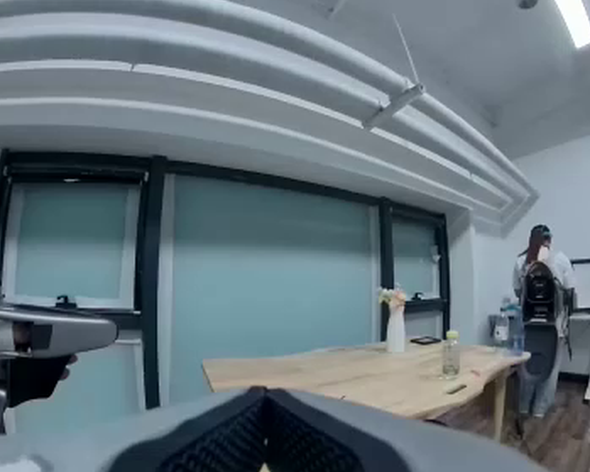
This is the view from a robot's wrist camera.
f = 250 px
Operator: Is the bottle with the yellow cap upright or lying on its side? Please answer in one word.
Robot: Upright
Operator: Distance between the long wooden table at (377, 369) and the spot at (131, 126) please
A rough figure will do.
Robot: As the crow flies, the long wooden table at (377, 369) to the spot at (131, 126) is 154 cm.
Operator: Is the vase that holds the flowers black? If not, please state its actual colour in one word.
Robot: White
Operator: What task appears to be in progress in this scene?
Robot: A gripper appears to be approaching a wooden table with objects on it, though its exact aim is unclear.
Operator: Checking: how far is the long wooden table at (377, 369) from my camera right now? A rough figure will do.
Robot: The long wooden table at (377, 369) appears at a camera distance of 95 cm.
